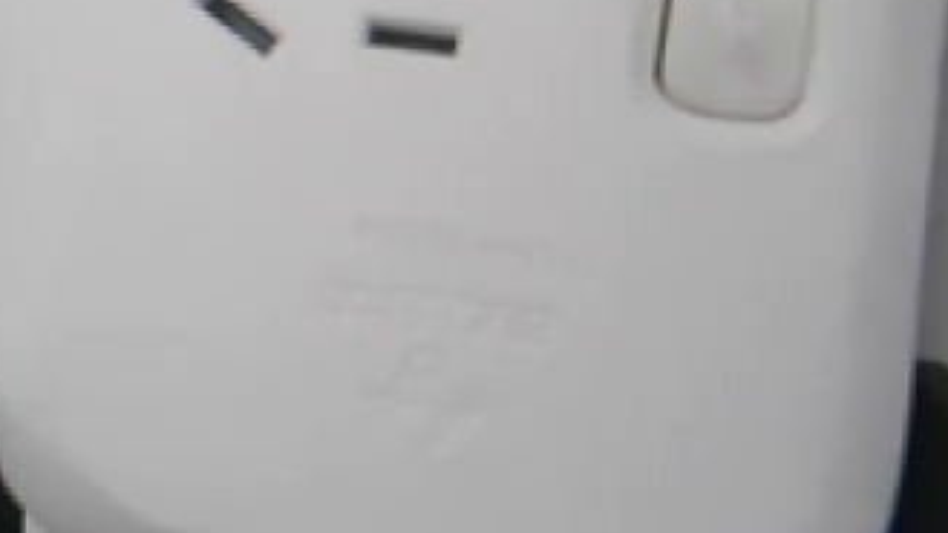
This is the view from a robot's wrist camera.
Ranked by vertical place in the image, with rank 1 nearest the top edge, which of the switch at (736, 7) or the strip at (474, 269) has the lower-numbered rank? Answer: The switch
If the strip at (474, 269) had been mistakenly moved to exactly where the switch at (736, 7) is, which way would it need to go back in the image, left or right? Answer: Left
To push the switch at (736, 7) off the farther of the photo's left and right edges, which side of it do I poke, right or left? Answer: Right
